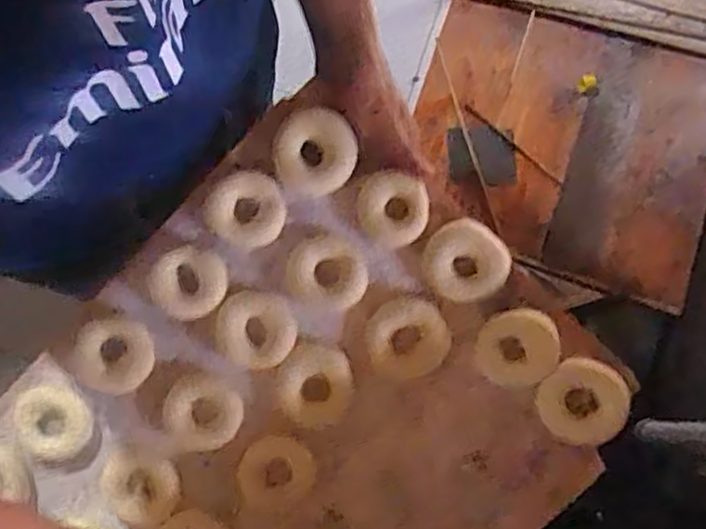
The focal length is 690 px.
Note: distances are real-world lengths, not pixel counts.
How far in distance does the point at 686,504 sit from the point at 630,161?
478mm

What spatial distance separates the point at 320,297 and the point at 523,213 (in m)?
0.499

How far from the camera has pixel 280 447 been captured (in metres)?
0.620

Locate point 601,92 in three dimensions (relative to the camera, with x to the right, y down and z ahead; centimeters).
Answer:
(36.5, -25.4, 105.0)

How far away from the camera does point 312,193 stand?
608mm

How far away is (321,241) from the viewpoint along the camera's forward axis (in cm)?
61.0

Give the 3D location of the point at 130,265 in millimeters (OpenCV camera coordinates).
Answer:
(-201, 1, 616)

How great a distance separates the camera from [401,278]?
613 mm

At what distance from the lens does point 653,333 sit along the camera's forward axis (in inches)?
40.02

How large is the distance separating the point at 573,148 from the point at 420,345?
1.793 feet

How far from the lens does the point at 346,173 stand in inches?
23.81

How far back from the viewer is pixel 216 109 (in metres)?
0.580

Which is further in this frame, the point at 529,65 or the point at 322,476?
the point at 529,65

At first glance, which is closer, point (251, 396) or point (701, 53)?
point (251, 396)

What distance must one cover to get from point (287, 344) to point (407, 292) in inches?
4.54

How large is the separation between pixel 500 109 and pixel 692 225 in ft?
1.040

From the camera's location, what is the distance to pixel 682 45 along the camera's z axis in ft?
3.439

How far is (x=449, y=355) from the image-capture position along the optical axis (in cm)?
61.8

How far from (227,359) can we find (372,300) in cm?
14.1

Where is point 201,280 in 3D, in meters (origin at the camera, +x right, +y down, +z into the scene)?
(-0.137, 0.015, 0.617)

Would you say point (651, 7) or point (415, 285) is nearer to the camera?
point (415, 285)
